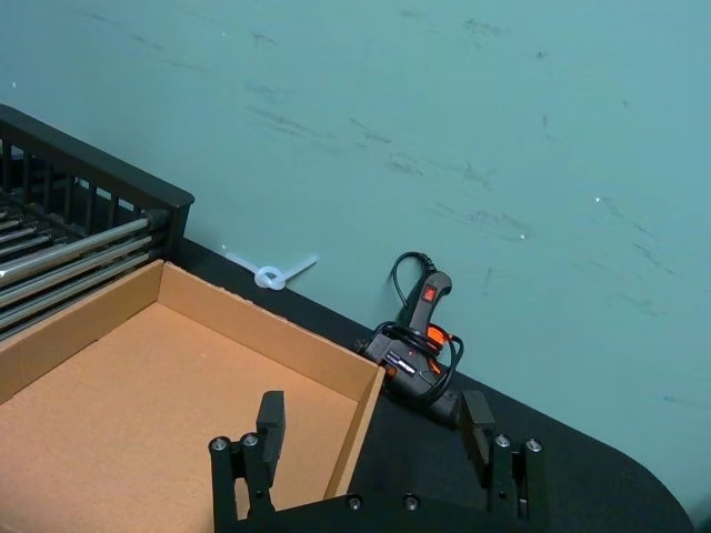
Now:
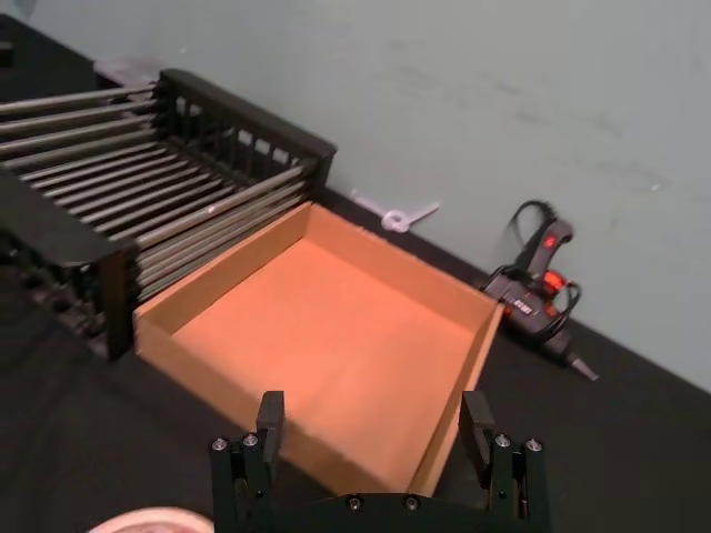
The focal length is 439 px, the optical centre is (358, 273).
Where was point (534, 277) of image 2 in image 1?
[417, 333]
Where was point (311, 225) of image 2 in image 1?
[165, 287]
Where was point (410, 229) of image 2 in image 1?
[287, 286]
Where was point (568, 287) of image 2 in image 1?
[450, 341]
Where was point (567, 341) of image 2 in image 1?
[454, 400]
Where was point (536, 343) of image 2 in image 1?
[422, 406]
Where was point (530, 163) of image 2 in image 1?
[404, 215]
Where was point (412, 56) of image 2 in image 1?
[278, 103]
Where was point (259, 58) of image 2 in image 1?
[108, 98]
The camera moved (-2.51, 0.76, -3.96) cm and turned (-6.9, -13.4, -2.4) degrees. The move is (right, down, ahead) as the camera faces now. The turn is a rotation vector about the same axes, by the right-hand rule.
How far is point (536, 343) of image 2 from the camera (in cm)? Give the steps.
Same point in image 1: (422, 406)
Lens distortion: small
With the camera's turn undone = (422, 406) rotated by (6.9, 13.4, 2.4) degrees = (524, 361)
Parallax in y = 361 − 343 = 18 px
Pixels from centre = 361 − 273 = 88 px
Depth = (focal length × move down − pixels from centre × move ahead) ÷ parallax = (439 × 0.76 − 88 × (-3.96)) ÷ 18 = (333.64 − (-348.48)) ÷ 18 = 682.12 ÷ 18 = 37.9 cm
